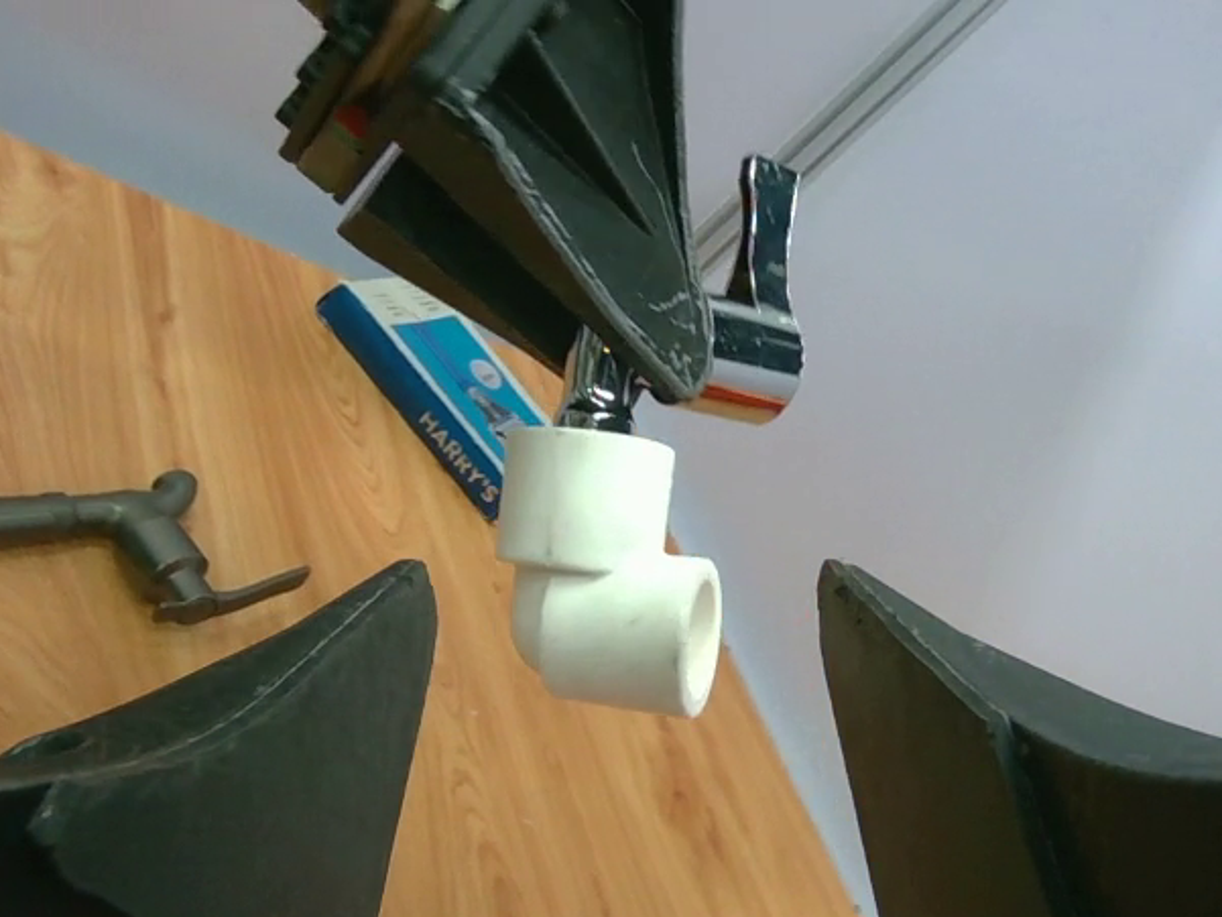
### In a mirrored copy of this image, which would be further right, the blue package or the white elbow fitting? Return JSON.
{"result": "the blue package"}

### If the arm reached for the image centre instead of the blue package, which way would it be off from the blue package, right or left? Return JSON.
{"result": "right"}

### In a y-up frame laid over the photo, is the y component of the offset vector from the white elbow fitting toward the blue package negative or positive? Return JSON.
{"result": "positive"}

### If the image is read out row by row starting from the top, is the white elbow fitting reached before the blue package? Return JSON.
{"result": "no"}

